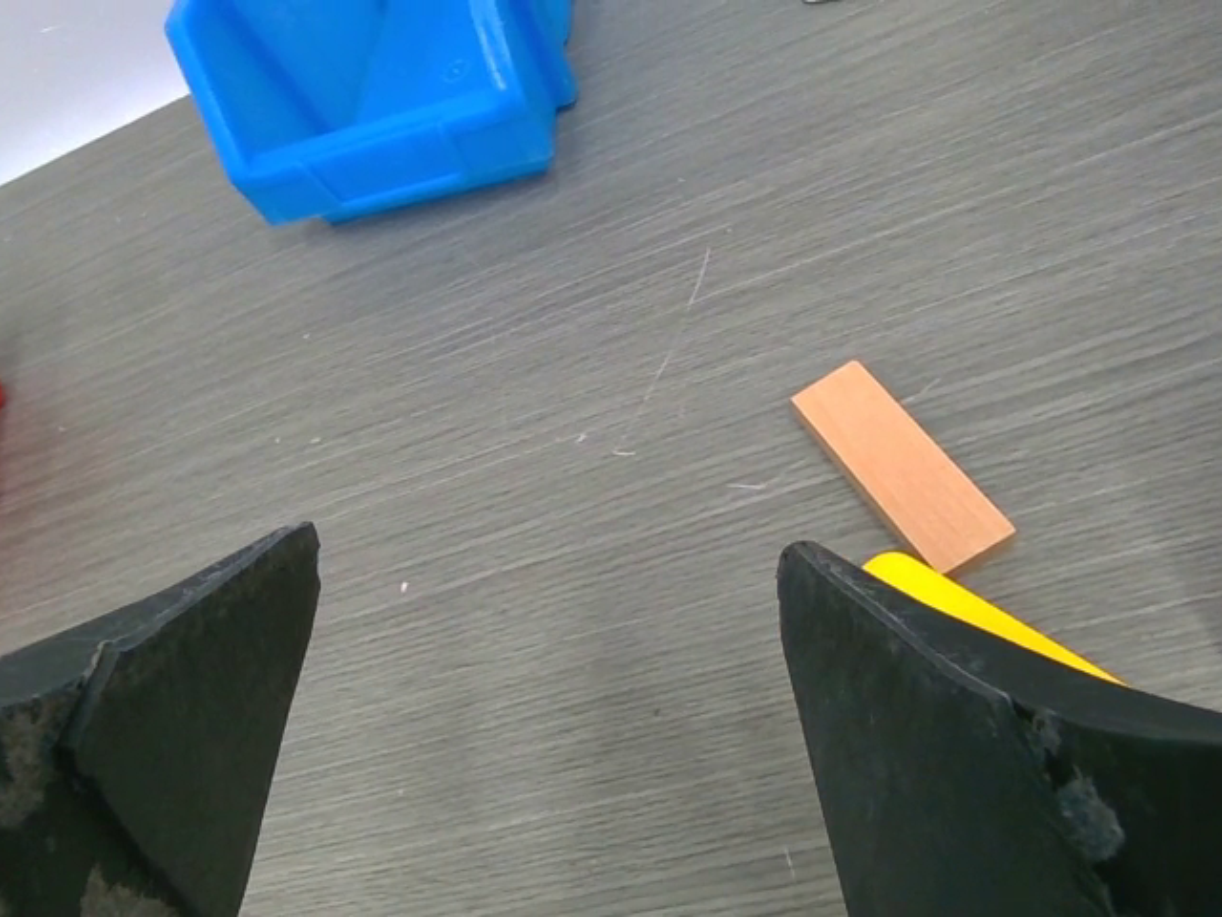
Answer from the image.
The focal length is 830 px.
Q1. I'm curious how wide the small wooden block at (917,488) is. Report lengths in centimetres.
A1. About 2.7 centimetres, judging by the image.

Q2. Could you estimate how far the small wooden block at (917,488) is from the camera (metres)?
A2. I'd estimate 0.244 metres.

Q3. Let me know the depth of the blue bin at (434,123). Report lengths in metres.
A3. I'd estimate 0.349 metres.

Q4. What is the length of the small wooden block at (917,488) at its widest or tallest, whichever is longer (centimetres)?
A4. Around 7.4 centimetres, longest side.

